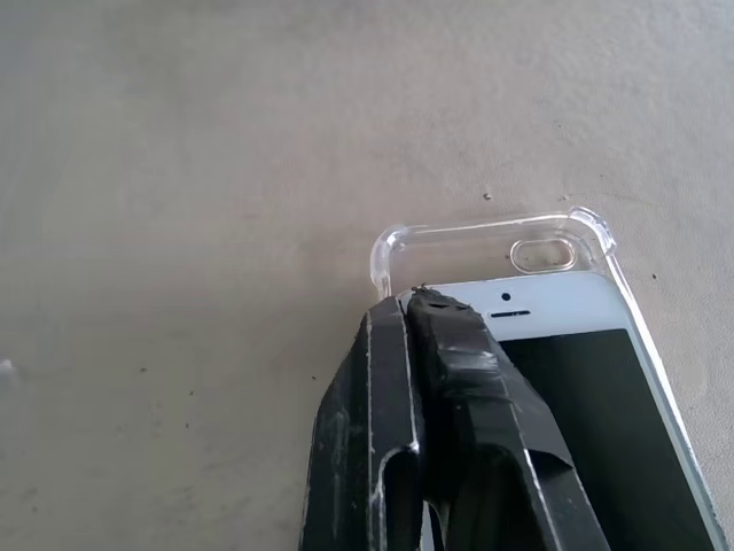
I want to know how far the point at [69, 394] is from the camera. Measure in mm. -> roughly 106 millimeters
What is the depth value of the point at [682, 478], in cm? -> roughly 8.9 centimeters
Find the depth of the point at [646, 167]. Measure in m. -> roughly 0.124 meters
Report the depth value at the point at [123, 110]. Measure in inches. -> roughly 5.7 inches
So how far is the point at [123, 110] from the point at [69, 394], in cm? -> roughly 9.0 centimeters
